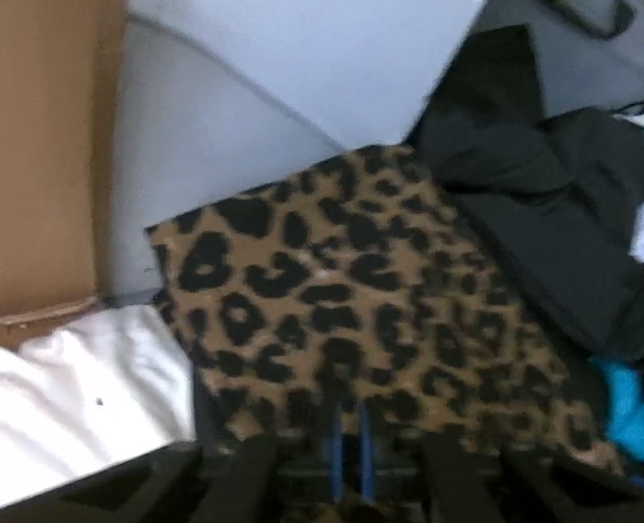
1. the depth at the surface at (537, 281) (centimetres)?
29cm
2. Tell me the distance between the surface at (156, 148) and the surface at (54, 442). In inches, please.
6in
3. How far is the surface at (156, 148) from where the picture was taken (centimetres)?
23cm
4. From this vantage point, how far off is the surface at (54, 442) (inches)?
8in
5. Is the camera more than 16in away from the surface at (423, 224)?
No
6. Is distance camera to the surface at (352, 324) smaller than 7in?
No
